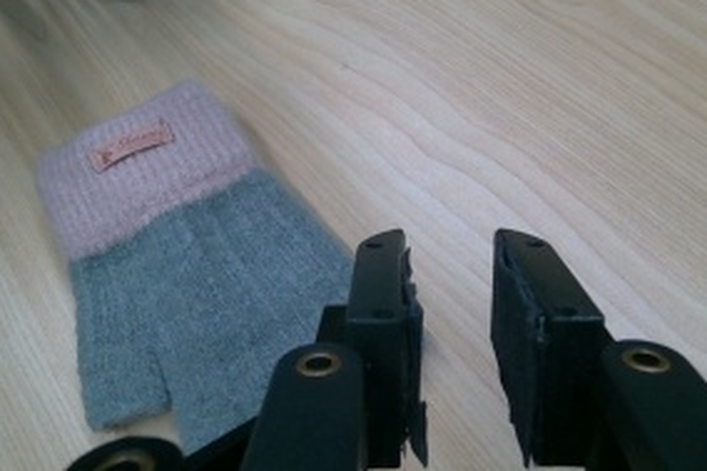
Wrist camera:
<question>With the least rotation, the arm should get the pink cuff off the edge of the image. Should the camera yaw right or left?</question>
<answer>Right</answer>
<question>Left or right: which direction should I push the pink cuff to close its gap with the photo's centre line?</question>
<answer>Right</answer>
